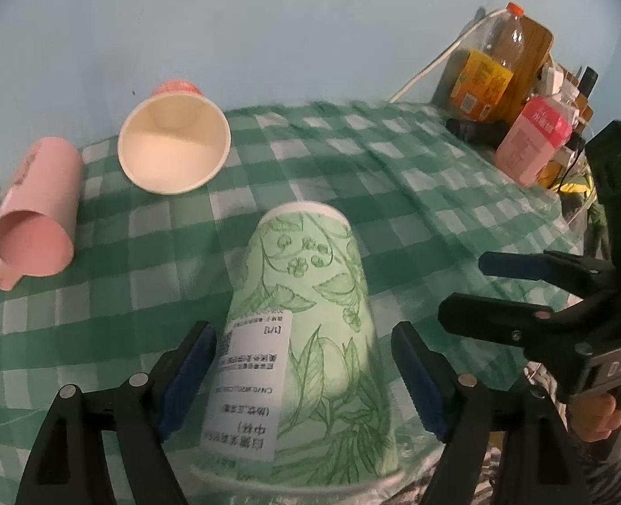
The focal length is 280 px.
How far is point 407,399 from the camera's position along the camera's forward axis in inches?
5.88

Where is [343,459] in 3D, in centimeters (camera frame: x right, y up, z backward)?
(1.0, -5.9, -6.2)

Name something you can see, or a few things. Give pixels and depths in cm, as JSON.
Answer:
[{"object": "green leaf-patterned paper cup", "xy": [308, 351], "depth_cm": 8.3}]

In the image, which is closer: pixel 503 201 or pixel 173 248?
pixel 173 248

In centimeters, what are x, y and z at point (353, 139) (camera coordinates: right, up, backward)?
(5.0, 12.8, -29.1)

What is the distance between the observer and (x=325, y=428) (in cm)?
6.7

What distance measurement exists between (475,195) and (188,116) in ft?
1.039

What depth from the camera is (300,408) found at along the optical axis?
71 mm

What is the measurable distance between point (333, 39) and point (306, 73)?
0.058 metres

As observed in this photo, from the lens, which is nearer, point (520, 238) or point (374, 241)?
point (374, 241)

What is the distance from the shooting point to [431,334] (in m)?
0.178

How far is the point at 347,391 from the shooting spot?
77mm

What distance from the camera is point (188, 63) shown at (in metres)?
0.214

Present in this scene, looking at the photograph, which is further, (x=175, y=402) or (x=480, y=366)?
(x=480, y=366)

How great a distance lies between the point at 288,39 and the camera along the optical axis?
0.783 ft

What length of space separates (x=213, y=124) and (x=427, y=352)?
20.3 cm

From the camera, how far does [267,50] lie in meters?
0.241

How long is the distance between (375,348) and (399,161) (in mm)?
243
